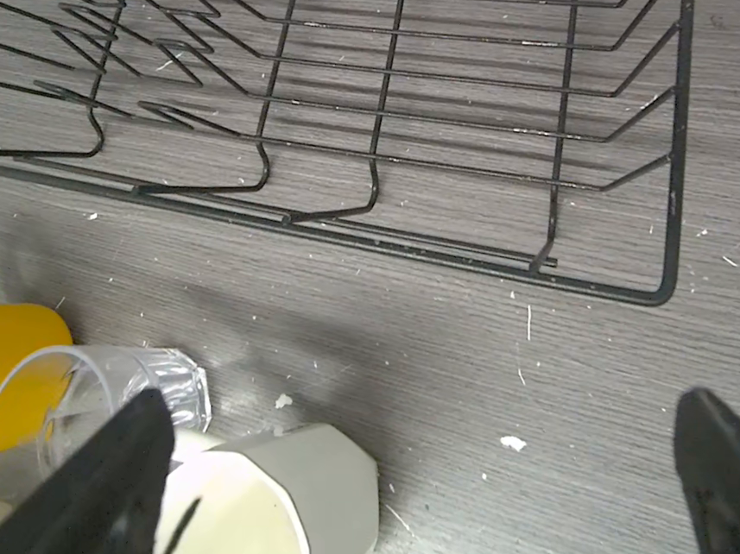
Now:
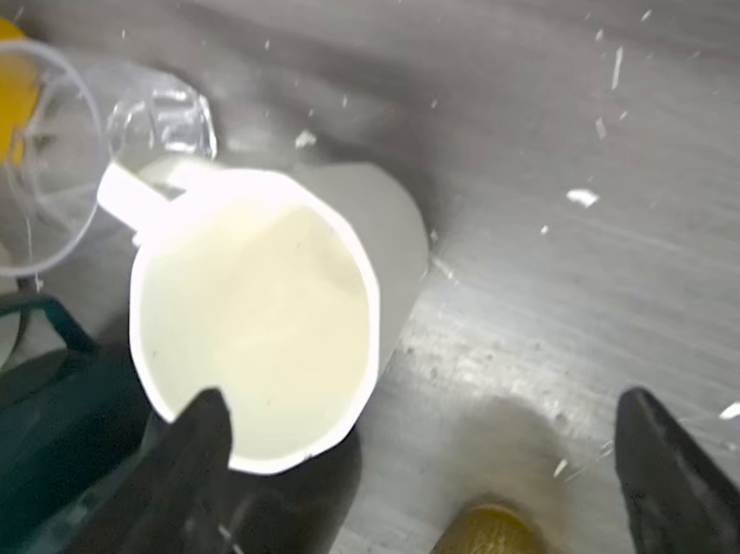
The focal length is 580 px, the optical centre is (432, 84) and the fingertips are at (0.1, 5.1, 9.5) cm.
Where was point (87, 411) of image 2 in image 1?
out of view
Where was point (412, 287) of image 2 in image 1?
[357, 552]
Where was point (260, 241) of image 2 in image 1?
[231, 514]
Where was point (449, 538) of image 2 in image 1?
out of view
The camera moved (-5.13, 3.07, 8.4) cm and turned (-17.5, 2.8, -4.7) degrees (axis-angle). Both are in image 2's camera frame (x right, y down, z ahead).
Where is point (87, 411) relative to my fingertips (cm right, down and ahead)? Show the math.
In image 1: out of view, so can't triangulate
Depth by eye ≈ 24.7 cm
Right of the camera ≈ -14.6 cm
Down from the camera ≈ 13.0 cm
From the fingertips = (right, down, depth) - fingertips = (-14.6, 13.0, 24.7) - (0.1, 5.1, 9.5) = (-14.7, 7.9, 15.2) cm
Would closing now pinch that exact spot? no
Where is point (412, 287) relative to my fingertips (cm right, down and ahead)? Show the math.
In image 1: (357, 552)
Lens distortion: small
Corrected for the turn = (357, 552) rotated by (17.5, -2.8, 4.7) degrees = (317, 307)
Disparity in x = 317 - 412 = -95 px
Pixels from centre = 317 - 432 = -115 px
Depth = (focal length * move right - pixels from centre * move ahead) / disparity = (580 * (-5.13) - (-115) * 8.4) / (-95) = (-2975.4 - (-966)) / (-95) = -2009.4 / (-95) = 21.2 cm
Right of the camera ≈ -0.7 cm
Down from the camera ≈ 6.9 cm
From the fingertips = (right, down, depth) - fingertips = (-0.7, 6.9, 21.2) - (0.1, 5.1, 9.5) = (-0.8, 1.8, 11.7) cm
Would closing now pinch that exact spot? no
